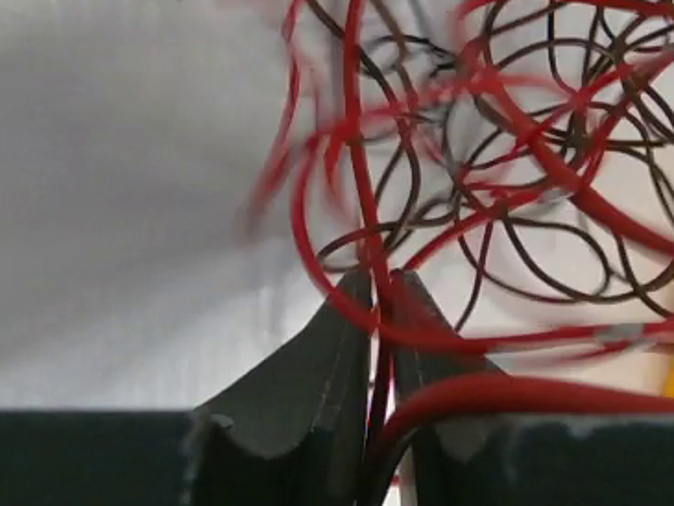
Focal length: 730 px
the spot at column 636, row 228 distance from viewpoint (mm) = 272
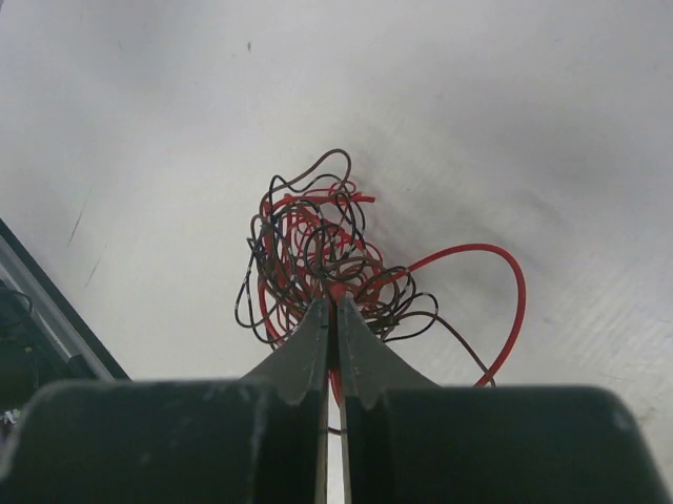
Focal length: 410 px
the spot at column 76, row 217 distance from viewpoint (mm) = 357
